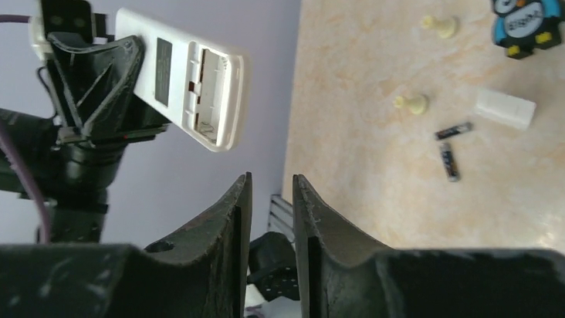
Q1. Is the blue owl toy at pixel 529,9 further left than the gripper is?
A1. no

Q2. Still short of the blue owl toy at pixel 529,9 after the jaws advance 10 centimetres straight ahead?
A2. yes

